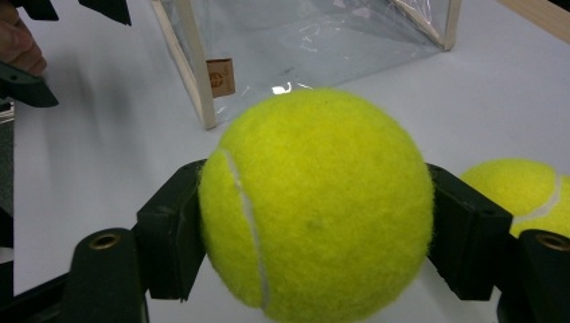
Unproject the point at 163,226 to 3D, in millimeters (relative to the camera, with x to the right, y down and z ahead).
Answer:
(-27, 15, 66)

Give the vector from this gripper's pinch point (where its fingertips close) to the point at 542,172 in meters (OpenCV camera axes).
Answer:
(0.115, -0.001, 0.027)

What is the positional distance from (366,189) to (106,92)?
275mm

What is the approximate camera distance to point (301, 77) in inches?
10.56

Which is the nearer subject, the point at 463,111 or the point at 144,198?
the point at 144,198

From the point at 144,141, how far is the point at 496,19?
1.243ft

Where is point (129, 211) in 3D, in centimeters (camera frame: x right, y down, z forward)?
(-10.6, 3.5, 19.9)

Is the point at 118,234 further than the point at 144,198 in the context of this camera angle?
No

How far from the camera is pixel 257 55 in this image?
0.28 m

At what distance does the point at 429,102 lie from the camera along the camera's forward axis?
250 mm

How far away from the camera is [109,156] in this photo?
0.22 meters

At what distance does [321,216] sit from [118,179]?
200 mm

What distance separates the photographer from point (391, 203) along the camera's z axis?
0.06 meters

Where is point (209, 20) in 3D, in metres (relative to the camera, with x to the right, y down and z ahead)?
(-0.082, -0.153, 0.318)

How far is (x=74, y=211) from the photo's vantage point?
199 mm

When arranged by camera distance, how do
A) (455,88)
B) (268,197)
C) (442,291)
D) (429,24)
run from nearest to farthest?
(268,197)
(442,291)
(455,88)
(429,24)

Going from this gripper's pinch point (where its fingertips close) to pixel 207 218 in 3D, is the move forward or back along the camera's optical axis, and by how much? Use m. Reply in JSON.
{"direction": "back", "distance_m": 0.039}

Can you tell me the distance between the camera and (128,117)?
0.803ft

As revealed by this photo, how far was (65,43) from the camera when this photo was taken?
0.979ft

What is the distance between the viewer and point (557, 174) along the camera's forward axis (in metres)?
0.14

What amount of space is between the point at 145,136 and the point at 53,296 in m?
0.19

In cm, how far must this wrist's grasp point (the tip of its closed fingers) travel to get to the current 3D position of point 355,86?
17.4

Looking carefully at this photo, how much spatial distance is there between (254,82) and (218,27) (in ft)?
0.31

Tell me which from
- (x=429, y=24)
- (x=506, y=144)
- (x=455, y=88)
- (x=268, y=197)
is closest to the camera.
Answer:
(x=268, y=197)

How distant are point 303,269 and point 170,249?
31 mm

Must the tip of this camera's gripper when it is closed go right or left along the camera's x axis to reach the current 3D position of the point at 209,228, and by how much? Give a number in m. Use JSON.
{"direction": "left", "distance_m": 0.028}
